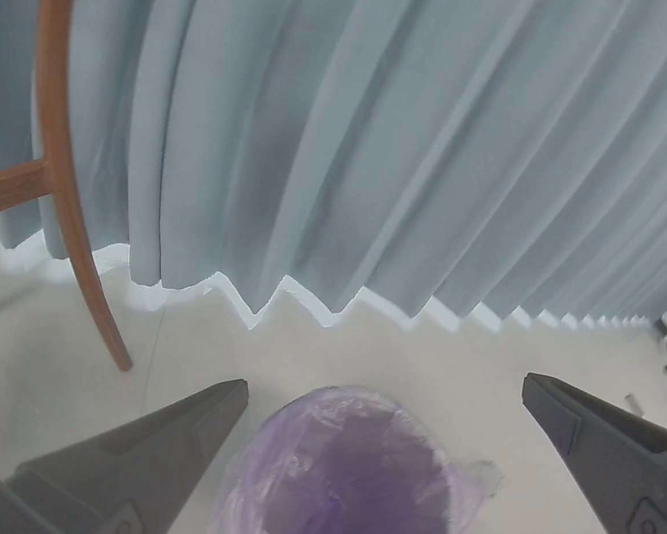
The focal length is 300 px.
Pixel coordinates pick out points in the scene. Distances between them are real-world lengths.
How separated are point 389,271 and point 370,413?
0.420 m

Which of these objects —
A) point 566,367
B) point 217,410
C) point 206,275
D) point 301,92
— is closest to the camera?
point 217,410

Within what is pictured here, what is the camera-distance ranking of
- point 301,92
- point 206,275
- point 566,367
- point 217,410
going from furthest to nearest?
point 566,367, point 206,275, point 301,92, point 217,410

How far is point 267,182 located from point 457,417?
647 mm

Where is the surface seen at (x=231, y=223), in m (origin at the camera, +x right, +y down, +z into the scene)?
(-0.199, -0.082, 0.566)

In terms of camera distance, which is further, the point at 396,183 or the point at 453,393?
the point at 453,393

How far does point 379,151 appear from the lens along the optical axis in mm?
464

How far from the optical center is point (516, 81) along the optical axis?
1.303 ft

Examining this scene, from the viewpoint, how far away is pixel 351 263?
0.594m

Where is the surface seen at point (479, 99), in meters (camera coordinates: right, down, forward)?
(0.260, -0.304, 0.444)

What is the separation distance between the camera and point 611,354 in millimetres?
1003

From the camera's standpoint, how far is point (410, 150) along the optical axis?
435mm

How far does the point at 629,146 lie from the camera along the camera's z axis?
0.462m

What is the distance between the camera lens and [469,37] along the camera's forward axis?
0.317 m

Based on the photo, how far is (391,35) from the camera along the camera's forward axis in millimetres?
367

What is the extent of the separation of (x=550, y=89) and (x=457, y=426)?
723 mm

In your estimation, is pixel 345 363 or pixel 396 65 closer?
pixel 396 65

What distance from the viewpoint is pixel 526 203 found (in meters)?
0.571

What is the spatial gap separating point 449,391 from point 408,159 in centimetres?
55.0

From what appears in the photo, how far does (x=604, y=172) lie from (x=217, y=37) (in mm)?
843

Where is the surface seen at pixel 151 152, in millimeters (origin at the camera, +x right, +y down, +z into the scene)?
(-265, -155, 377)

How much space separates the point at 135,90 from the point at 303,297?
1.764 feet

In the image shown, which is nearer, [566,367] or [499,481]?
[499,481]
